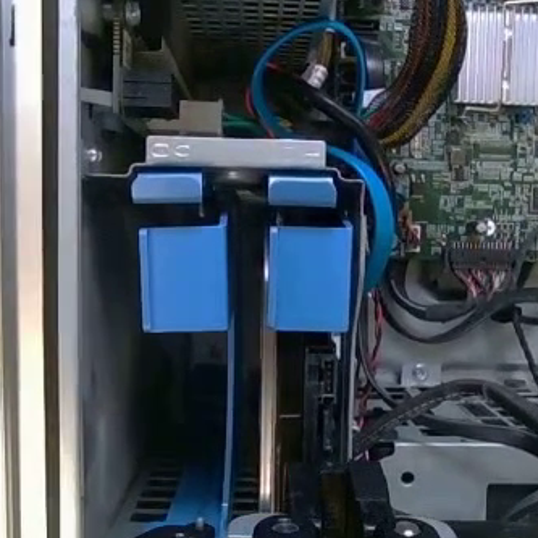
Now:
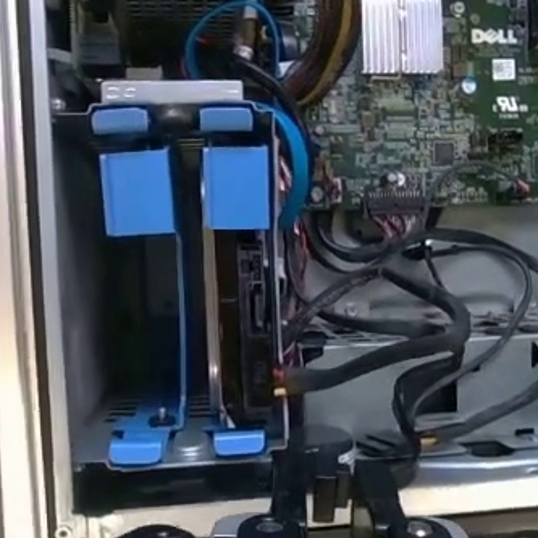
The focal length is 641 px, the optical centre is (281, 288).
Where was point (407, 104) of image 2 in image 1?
[505, 140]
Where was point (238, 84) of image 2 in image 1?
[319, 143]
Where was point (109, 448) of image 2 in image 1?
out of view
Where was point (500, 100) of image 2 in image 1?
out of view
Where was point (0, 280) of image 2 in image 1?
[30, 313]
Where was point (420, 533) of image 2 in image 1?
on the gripper
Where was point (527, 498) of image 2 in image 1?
out of view
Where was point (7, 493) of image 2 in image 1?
out of view
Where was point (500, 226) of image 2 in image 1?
out of view
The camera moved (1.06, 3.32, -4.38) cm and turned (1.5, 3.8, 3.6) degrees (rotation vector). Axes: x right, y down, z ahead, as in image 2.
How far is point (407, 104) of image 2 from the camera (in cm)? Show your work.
Same point in image 1: (505, 140)
Lens distortion: small
Without the rotation = (505, 140) rotated by (-1.5, -3.8, -3.6) degrees = (448, 148)
Disparity in y = 148 - 104 = 44 px
Pixels from centre = 148 - 288 = -140 px
Depth = (focal length × move down - pixels from centre × move ahead) / disparity = (641 × 3.32 - (-140) × (-4.38)) / 44 = (2128.12 - 613.2) / 44 = 1514.92 / 44 = 34.4 cm
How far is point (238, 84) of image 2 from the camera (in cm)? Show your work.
Same point in image 1: (319, 143)
Lens distortion: small
Without the rotation = (319, 143) rotated by (-1.5, -3.8, -3.6) degrees = (268, 160)
Disparity in y = 160 - 84 = 76 px
Pixels from centre = 160 - 288 = -128 px
Depth = (focal length × move down - pixels from centre × move ahead) / disparity = (641 × 3.32 - (-128) × (-4.38)) / 76 = (2128.12 - 560.64) / 76 = 1567.48 / 76 = 20.6 cm
